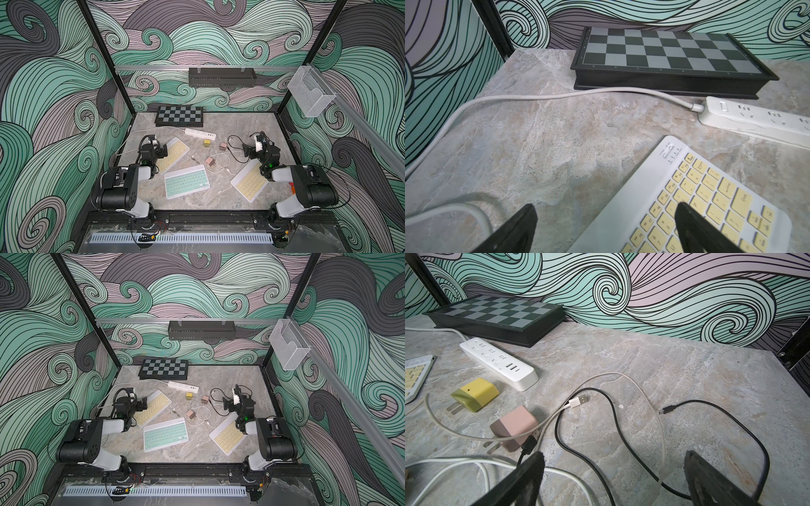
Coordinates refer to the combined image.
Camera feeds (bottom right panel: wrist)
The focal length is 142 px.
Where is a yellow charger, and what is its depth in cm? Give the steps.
Pixel: (475, 393)
Edge pixels: (462, 386), (479, 409)
Size in the image = √((479 − 462)² + (409 − 386)²) = 29 px
Physical size ≈ 4.6 cm
Distance = focal length × physical size ÷ size in the image = 142 × 4.6 ÷ 29 = 22.5 cm
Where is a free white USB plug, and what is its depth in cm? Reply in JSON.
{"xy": [578, 402], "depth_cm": 23.5}
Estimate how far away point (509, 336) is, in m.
0.361
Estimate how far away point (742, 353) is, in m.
0.337
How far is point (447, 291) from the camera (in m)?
0.572
